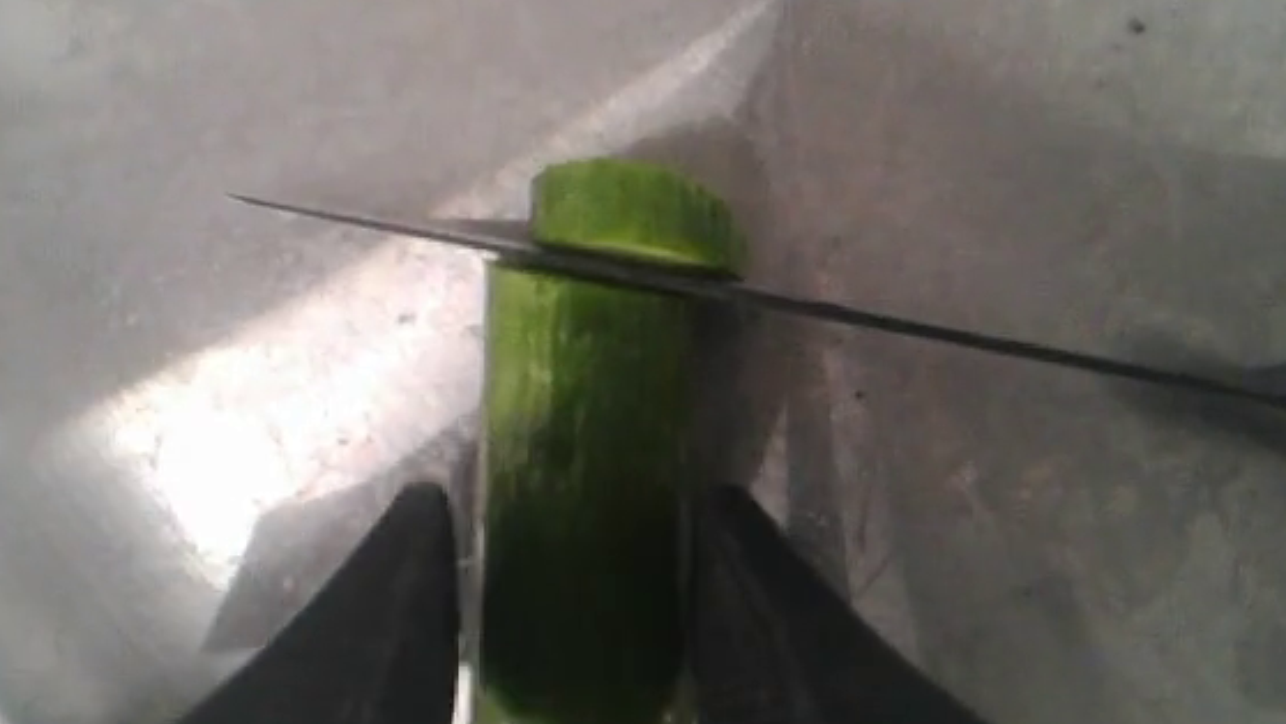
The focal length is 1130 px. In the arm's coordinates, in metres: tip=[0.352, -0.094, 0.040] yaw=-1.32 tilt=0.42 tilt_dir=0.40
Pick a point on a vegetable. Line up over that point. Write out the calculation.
Vegetable: at (584, 480)
Spot straight below the gripper: (572, 567)
Gap right in the picture ≈ 0.002 m
Gap up in the picture ≈ 0.011 m
Picture right, in the arm's axes = (cos(yaw), sin(yaw)) = (cos(-1.32), sin(-1.32)) = (0.248, -0.969)
Picture up, in the arm's axes = (-sin(yaw), cos(yaw)) = (0.969, 0.248)
Move = gap right × picture right + gap up × picture up = 0.002 × (0.248, -0.969) + 0.011 × (0.969, 0.248) = (0.011, 0.001) m
Target = tip + move = (0.352, -0.094) + (0.011, 0.001) = (0.363, -0.093) m
Distance to move = √(0.011² + 0.001²) = 0.011 m
Lined up before the move (within 0.02 m)? 0.011 < 0.02, so yes
